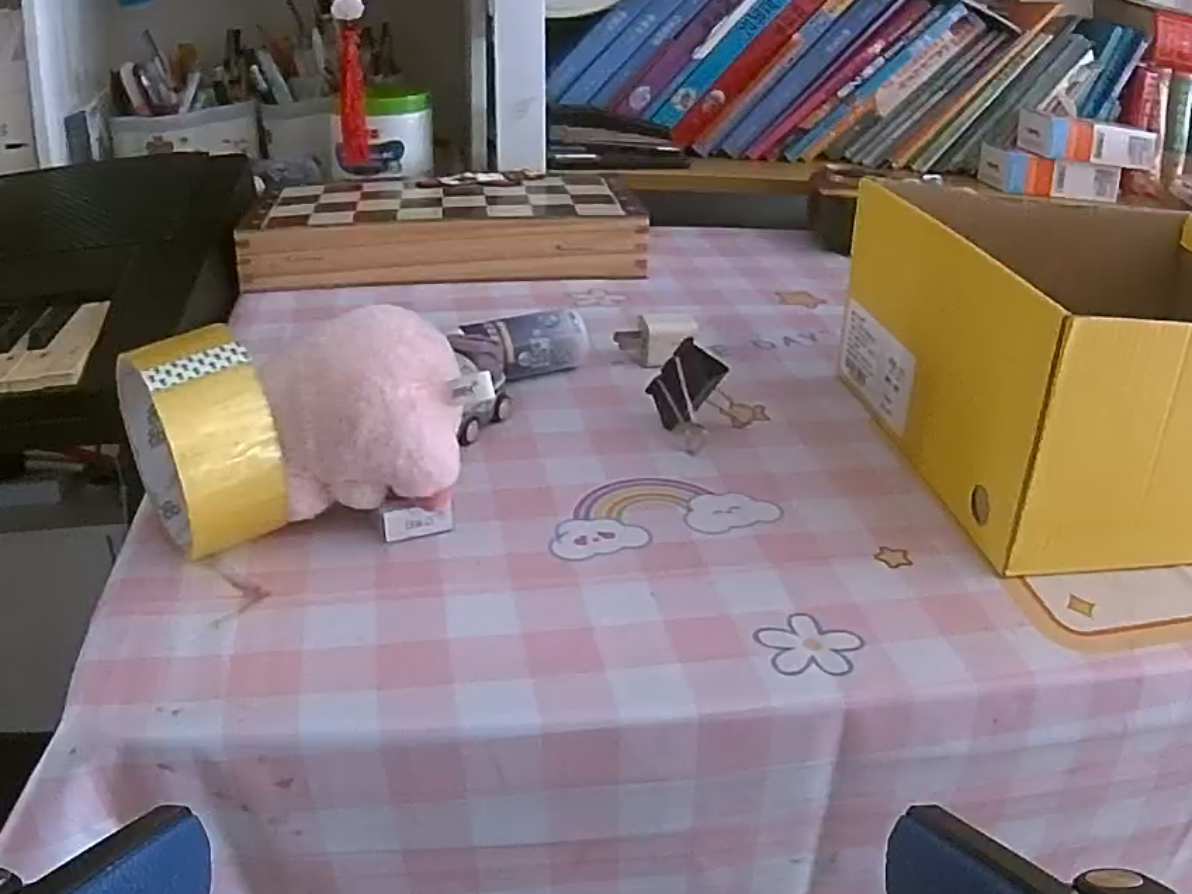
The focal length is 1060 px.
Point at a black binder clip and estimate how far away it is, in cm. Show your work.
Pixel: (689, 384)
Endpoints: (665, 427), (719, 359)
Size in the image = √((719 − 665)² + (427 − 359)²) = 87 px
Physical size ≈ 4.3 cm
Depth = focal length × physical size / size in the image = 1060 × 4.3 / 87 = 52.4 cm
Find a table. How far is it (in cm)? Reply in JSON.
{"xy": [471, 700], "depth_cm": 34.7}
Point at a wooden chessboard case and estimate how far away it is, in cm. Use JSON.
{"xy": [443, 229], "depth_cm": 67.8}
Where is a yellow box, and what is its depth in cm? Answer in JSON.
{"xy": [1132, 391], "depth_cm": 36.0}
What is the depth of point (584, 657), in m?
0.36
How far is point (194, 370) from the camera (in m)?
0.38
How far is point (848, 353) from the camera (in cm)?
55.6
